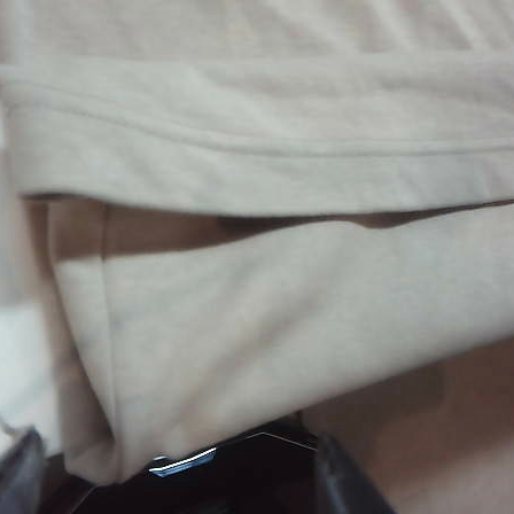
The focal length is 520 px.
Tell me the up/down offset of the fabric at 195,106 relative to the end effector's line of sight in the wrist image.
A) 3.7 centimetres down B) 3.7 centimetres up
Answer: B) 3.7 centimetres up
